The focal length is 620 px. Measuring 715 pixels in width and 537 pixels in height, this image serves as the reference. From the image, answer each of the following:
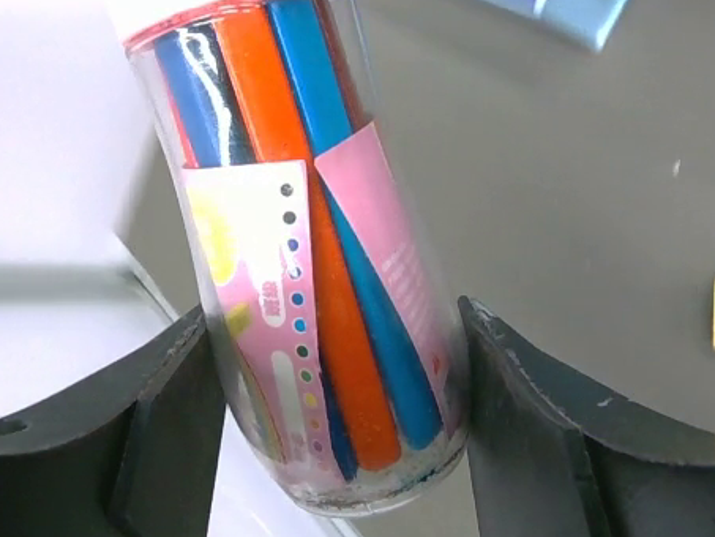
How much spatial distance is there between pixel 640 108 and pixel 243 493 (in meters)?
0.430

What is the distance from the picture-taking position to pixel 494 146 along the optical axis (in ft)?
1.271

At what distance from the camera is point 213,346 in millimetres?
123

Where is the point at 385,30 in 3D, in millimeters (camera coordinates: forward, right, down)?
(445, 21, -175)

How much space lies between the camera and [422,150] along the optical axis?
1.389ft

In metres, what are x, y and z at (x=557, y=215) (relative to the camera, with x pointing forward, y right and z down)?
(0.360, 0.116, -0.031)

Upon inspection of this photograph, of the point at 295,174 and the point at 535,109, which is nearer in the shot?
the point at 295,174

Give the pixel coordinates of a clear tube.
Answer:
[300,236]

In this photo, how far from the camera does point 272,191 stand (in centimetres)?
10.1

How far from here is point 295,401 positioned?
110 millimetres

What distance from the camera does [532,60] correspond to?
371 millimetres

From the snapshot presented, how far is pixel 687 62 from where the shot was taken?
31.5 centimetres

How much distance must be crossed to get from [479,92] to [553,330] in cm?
15.7

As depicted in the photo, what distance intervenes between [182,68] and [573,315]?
30.4 centimetres

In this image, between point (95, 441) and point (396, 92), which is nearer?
point (95, 441)

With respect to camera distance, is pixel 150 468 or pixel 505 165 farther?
pixel 505 165

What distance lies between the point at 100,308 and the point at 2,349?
129mm

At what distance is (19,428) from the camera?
75 mm
